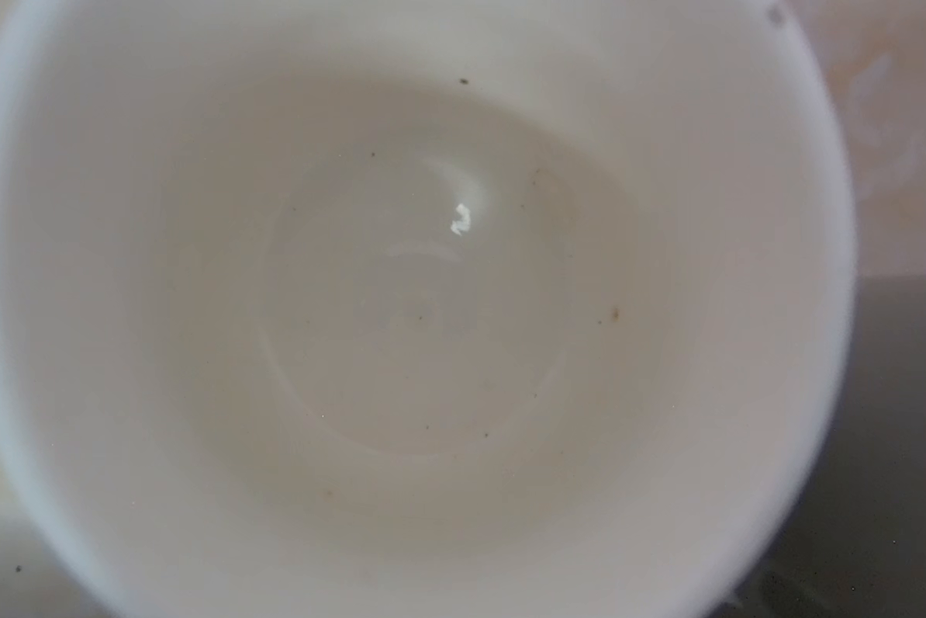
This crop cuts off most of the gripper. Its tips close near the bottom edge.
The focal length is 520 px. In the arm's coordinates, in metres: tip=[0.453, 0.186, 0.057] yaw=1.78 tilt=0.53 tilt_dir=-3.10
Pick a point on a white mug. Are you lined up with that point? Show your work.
White mug: pixel (409, 296)
Going straight down, the gripper lands at: (433, 503)
Offset right in the picture ~ -0.006 m
Offset up in the picture ~ 0.050 m
Picture right, in the arm's axes = (cos(yaw), sin(yaw)) = (cos(1.78), sin(1.78)) = (-0.208, 0.978)
Picture up, in the arm's axes = (-sin(yaw), cos(yaw)) = (-0.978, -0.208)
Move = offset right * picture right + offset up * picture up = -0.006 * (-0.208, 0.978) + 0.050 * (-0.978, -0.208) = (-0.048, -0.016) m
New position = tip + move = (0.453, 0.186) + (-0.048, -0.016) = (0.405, 0.170) m
Distance to move = sqrt((-0.048)**2 + (-0.016)**2) = 0.051 m
Lined up (within 0.02 m)? 0.051 >= 0.02, so no
